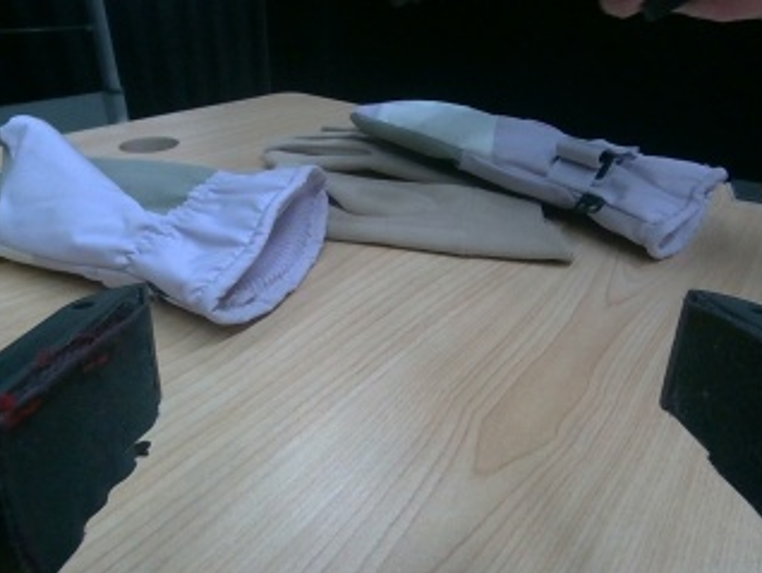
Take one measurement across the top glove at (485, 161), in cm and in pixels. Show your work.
Physical size ≈ 22.5 cm
Endpoints: (359, 129), (702, 217)
Size in the image = sqrt((702 - 359)^2 + (217 - 129)^2) = 354 px
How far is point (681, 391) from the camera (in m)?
0.084
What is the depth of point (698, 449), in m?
0.172
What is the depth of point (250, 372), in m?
0.200
